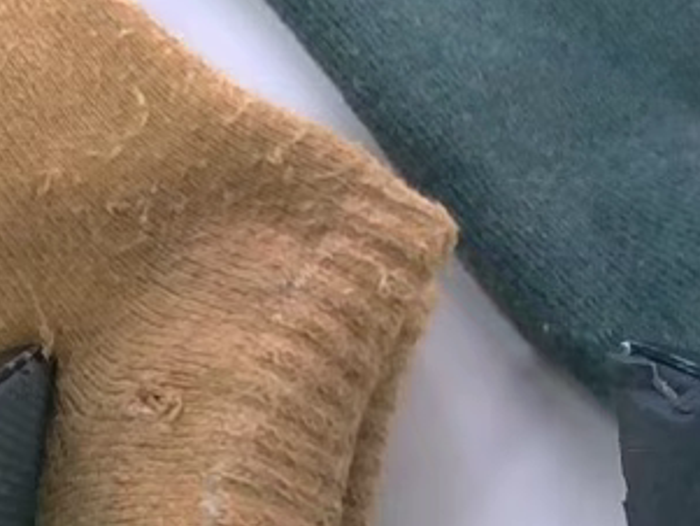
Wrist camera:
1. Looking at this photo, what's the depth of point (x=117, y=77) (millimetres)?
99 mm
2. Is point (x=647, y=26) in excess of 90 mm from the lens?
yep
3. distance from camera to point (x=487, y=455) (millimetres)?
118 mm
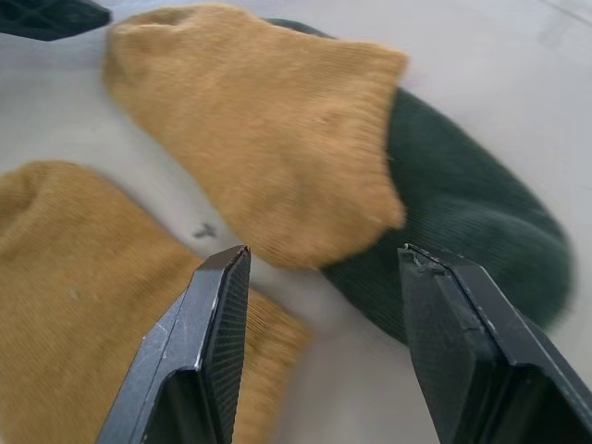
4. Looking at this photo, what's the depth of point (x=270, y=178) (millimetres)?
131 mm
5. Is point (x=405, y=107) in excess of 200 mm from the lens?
nope
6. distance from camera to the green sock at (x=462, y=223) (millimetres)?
122 mm
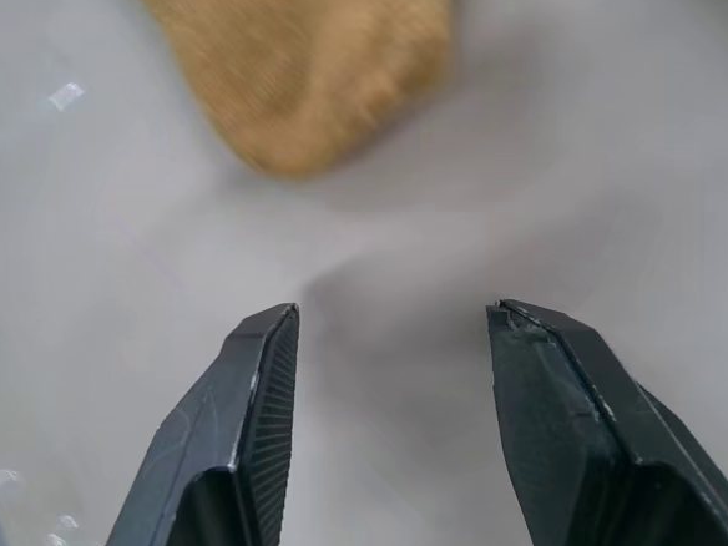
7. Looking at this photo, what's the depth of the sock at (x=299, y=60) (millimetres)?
107 mm
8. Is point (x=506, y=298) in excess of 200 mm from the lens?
nope
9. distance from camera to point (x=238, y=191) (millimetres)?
119 mm
